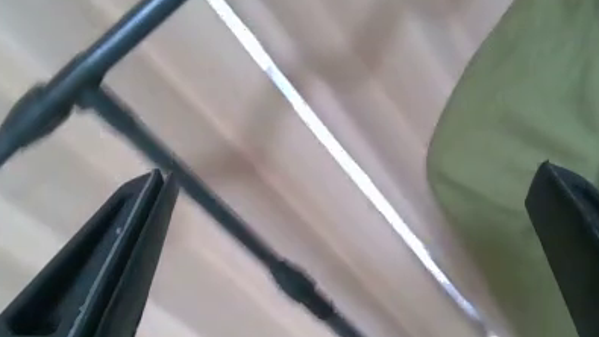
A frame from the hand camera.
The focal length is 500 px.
what depth is point [398, 325] at
Answer in centimetres.

102.3 cm

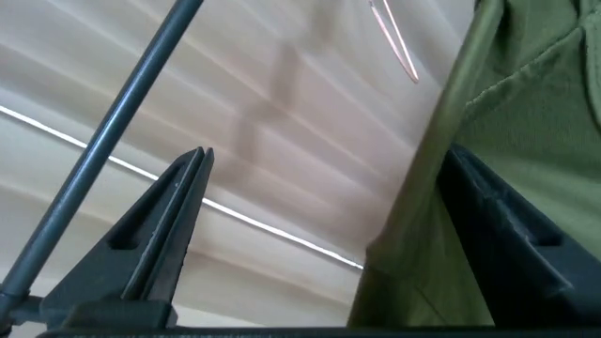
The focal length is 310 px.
what depth is point [441, 59] at
Answer in centimetres.

91.6 cm

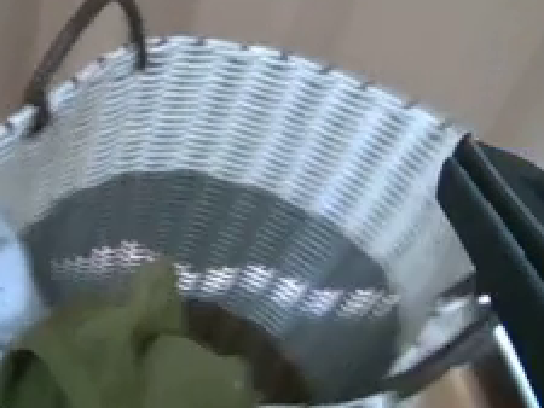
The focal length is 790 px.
what depth is point [293, 10] at
Answer in centimetres.

93.0 cm

